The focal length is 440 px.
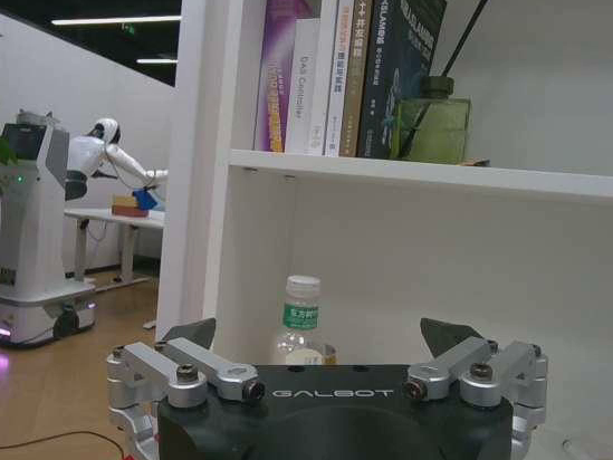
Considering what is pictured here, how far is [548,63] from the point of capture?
1.964ft

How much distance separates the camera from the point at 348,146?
504 millimetres

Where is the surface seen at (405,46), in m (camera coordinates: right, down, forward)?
(0.123, -0.229, 0.544)

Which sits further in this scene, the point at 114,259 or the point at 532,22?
the point at 114,259

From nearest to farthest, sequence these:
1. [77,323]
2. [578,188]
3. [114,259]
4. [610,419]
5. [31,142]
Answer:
[578,188], [610,419], [31,142], [77,323], [114,259]

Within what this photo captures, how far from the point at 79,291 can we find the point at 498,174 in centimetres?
281.8

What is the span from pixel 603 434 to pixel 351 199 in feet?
1.548

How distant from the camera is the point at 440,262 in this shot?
2.143 ft

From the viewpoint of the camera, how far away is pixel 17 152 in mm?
2384

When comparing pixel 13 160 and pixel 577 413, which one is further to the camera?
pixel 13 160

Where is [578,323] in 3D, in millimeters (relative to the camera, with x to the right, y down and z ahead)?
(369, 127, 600)

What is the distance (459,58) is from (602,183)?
12.80 inches

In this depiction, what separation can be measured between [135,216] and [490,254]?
3.090 m

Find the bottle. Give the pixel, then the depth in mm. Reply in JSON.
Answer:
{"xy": [297, 327], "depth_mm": 497}

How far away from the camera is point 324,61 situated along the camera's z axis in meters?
0.509

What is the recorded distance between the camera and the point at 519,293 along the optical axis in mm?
622

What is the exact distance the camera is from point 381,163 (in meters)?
0.447

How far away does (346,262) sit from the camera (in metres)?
0.698
